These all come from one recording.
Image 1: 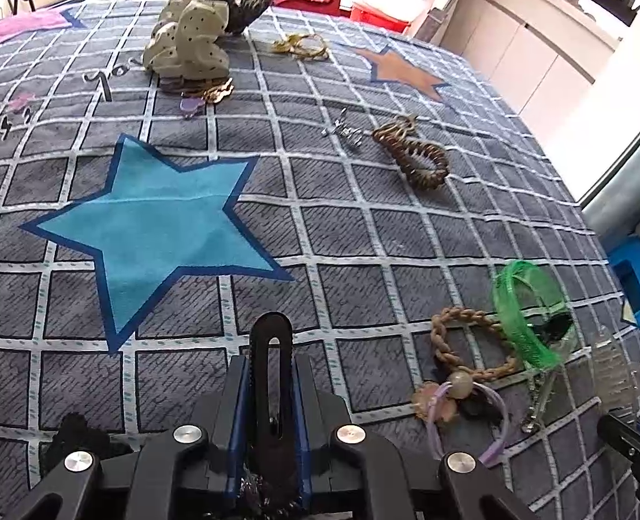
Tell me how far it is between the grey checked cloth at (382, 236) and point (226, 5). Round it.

The vector from the grey checked cloth at (382, 236) to point (226, 5) has a length of 23 centimeters.

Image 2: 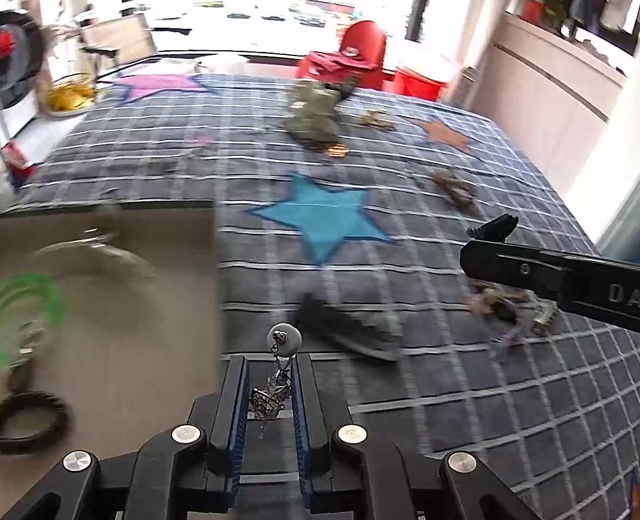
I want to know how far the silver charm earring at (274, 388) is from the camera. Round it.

The camera sees the silver charm earring at (274, 388) at a depth of 14 centimeters.

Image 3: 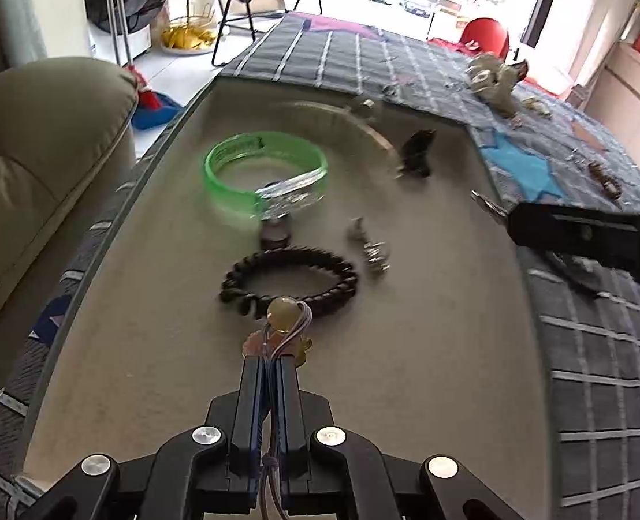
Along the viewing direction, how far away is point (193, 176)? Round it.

Point (193, 176) sits 21 centimeters from the camera.

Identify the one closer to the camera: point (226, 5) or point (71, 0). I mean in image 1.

Checking point (226, 5) against point (71, 0), the one with less depth is point (226, 5).

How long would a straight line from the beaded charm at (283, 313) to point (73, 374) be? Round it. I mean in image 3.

The distance from the beaded charm at (283, 313) to point (73, 374) is 9 centimeters.

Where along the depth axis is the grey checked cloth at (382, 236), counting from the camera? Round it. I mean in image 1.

The camera sees the grey checked cloth at (382, 236) at a depth of 20 centimeters.

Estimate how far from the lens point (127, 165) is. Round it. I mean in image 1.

Looking through the camera, point (127, 165) is about 18 centimeters away.

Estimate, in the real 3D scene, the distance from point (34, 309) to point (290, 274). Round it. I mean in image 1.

The distance of point (34, 309) from point (290, 274) is about 12 centimeters.

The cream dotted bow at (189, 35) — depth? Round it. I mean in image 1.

From where the picture was taken, the cream dotted bow at (189, 35) is about 22 centimeters away.

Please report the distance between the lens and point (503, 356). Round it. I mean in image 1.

Point (503, 356) appears at a camera distance of 19 centimeters.

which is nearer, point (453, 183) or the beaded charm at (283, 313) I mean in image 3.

Between the beaded charm at (283, 313) and point (453, 183), the nearer to the camera turns out to be the beaded charm at (283, 313).

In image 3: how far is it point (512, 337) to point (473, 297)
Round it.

A string stretched from point (512, 337) to point (473, 297) would measure 3 centimeters.

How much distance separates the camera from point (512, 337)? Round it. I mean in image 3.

From the lens, point (512, 337) is about 17 centimeters away.

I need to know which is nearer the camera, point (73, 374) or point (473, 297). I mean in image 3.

Of the two, point (73, 374) and point (473, 297), the one nearest the camera is point (73, 374).

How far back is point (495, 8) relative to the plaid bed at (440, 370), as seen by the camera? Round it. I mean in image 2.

Subtracting the depth of the plaid bed at (440, 370) from that of point (495, 8) gives 132 centimeters.

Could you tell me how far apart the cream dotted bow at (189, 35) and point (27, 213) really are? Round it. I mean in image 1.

From the cream dotted bow at (189, 35) to point (27, 213) it is 17 centimeters.

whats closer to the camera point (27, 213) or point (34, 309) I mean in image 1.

Looking at point (27, 213) and point (34, 309), what sits nearer the lens is point (34, 309).

